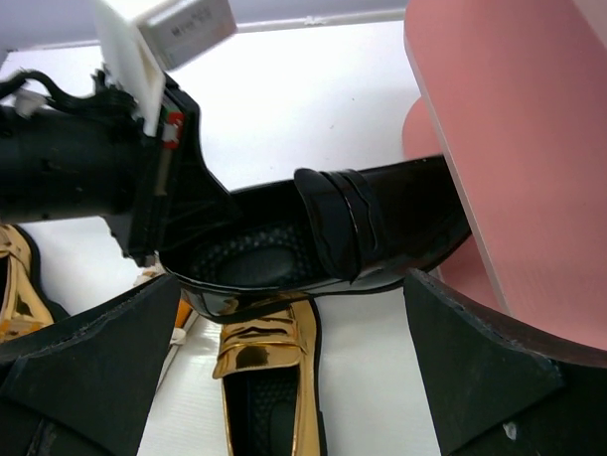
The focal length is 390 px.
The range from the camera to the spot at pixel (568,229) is 0.24m.
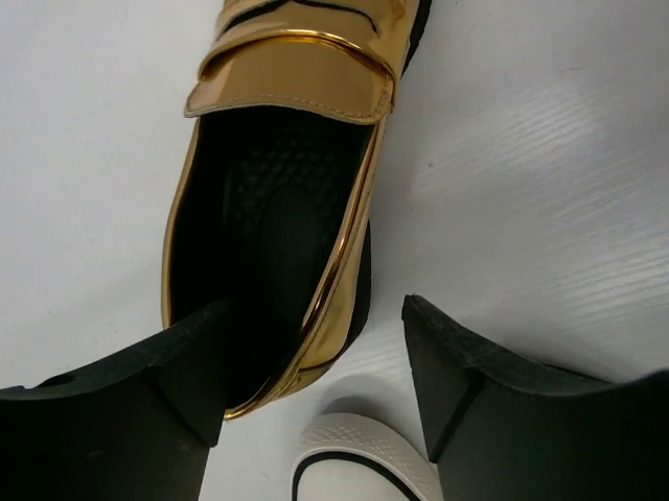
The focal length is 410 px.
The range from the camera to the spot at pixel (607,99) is 0.18m.
